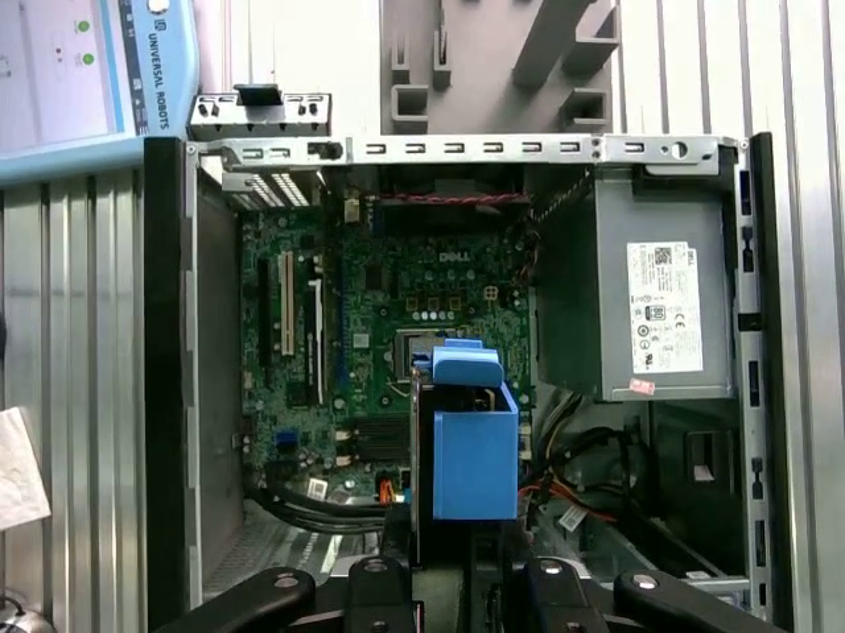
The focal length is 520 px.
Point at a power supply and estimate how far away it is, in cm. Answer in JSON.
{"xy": [633, 303], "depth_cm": 30.9}
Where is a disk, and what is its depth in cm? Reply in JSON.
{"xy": [474, 449], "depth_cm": 12.0}
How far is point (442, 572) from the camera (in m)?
0.128
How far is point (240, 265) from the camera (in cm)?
44.0
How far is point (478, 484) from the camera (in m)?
0.120
